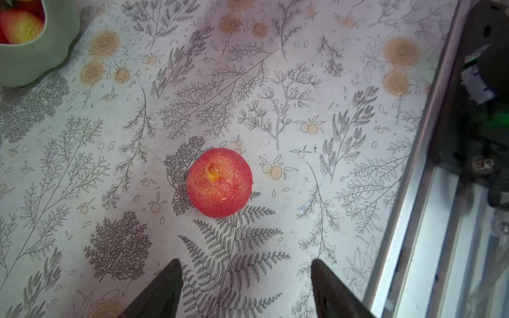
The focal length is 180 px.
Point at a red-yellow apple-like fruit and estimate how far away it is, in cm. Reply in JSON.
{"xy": [220, 177], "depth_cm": 12.8}
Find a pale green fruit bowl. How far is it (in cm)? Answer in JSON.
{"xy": [59, 36], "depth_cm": 18.7}
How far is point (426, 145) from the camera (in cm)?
17.2
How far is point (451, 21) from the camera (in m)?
0.20
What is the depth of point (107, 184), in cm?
18.0
